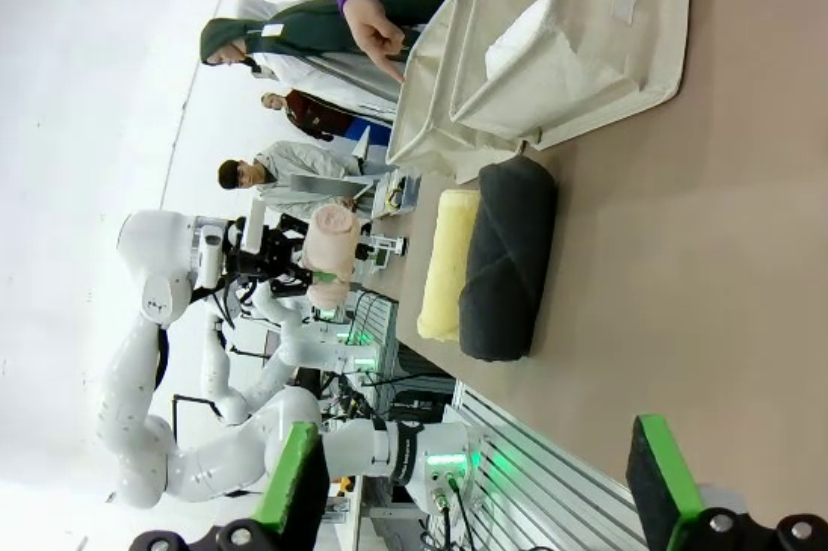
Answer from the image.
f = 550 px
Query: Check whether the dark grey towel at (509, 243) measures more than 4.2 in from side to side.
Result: no
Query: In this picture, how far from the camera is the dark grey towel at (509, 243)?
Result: 56.2 cm
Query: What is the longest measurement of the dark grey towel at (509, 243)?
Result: 21.5 cm
